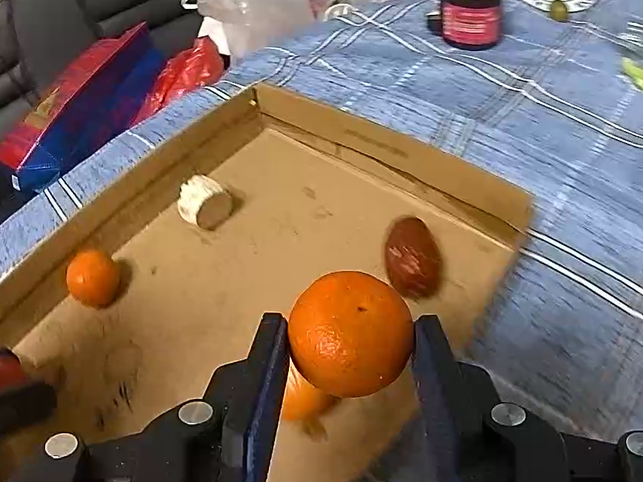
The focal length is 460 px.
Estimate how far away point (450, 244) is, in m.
0.238
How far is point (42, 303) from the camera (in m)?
0.227
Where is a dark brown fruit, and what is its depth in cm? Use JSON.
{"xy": [412, 257], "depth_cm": 20.9}
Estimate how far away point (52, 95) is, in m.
0.673
